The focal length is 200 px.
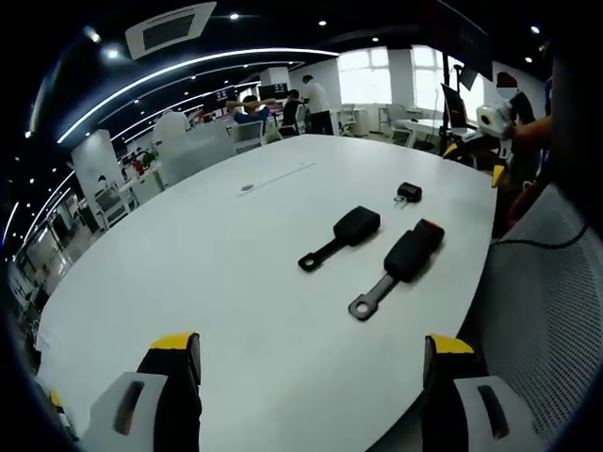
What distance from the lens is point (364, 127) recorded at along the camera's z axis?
12.323 feet

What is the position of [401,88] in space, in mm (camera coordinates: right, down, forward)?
(1790, -2981, 2763)

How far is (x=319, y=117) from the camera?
2.79 meters

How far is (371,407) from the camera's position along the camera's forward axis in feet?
0.45

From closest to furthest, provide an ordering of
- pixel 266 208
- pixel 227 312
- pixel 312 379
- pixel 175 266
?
1. pixel 312 379
2. pixel 227 312
3. pixel 175 266
4. pixel 266 208

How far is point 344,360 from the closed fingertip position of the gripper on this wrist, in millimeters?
103

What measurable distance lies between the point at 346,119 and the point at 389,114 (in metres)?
2.05

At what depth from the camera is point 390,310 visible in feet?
0.72

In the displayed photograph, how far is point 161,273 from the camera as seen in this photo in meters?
0.33

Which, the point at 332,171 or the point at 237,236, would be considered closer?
the point at 237,236

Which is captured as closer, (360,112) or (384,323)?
(384,323)

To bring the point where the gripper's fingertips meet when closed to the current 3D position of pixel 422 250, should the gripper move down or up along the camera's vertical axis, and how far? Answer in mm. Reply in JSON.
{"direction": "up", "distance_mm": 44}

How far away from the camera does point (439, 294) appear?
219 millimetres

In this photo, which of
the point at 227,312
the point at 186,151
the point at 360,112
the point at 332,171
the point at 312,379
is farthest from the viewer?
the point at 360,112

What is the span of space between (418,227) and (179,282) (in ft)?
1.39

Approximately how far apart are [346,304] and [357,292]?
0.02 metres

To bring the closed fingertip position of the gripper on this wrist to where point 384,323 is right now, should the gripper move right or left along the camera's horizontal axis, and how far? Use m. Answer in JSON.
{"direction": "right", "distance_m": 0.083}

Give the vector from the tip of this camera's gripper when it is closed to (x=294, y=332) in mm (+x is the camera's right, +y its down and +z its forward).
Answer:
(-22, 51, 102)

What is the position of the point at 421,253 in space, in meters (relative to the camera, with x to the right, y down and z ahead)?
(0.151, 0.019, 0.242)

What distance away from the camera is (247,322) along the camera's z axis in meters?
0.23

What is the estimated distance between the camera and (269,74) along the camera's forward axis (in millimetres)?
3596

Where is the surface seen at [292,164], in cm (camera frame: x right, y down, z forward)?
(-6.4, -27.0, 67.5)

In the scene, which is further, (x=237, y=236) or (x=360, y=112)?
(x=360, y=112)

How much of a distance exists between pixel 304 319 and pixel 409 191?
337 mm

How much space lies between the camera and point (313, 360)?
18.9 cm

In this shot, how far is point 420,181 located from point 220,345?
56.4cm

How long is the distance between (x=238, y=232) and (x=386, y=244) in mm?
284
